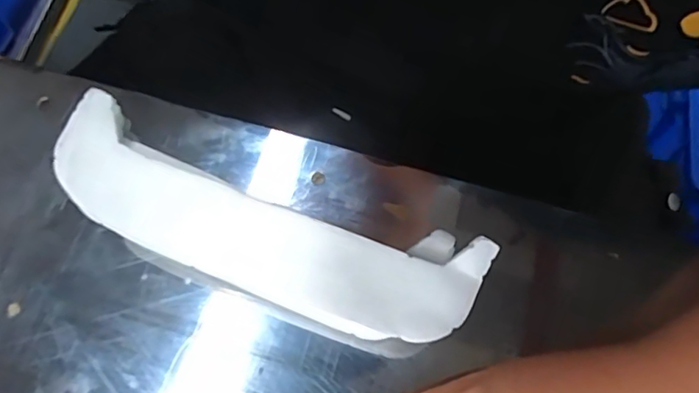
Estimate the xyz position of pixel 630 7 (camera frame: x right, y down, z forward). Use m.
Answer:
(0.126, -0.085, 0.245)

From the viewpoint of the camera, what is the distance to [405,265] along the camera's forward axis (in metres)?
0.243

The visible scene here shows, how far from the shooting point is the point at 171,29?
48.5cm

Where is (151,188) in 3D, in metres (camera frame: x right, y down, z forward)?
(-0.094, -0.004, 0.259)

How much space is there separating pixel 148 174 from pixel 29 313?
0.092 m

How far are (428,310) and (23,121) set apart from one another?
0.817ft

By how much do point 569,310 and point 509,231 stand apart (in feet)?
0.264

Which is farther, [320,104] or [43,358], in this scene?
[320,104]

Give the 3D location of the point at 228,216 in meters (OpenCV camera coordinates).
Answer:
(-0.058, 0.009, 0.259)

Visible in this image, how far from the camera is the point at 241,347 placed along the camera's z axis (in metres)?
0.267

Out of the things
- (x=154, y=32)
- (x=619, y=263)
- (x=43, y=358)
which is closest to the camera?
(x=43, y=358)

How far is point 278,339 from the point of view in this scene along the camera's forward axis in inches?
10.66

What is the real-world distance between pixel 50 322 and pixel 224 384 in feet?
0.301

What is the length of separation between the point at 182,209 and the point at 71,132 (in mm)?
69

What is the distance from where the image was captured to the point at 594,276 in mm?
440

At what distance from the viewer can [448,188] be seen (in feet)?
1.645

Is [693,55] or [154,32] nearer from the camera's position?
[693,55]

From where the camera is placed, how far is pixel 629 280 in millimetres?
431

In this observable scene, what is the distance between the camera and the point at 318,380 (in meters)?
0.266

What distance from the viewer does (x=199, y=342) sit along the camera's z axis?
266 mm

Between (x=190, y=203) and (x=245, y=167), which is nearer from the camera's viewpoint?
(x=190, y=203)

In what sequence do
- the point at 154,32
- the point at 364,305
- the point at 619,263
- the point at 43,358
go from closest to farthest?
the point at 364,305
the point at 43,358
the point at 619,263
the point at 154,32

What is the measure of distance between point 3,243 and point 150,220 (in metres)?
0.088
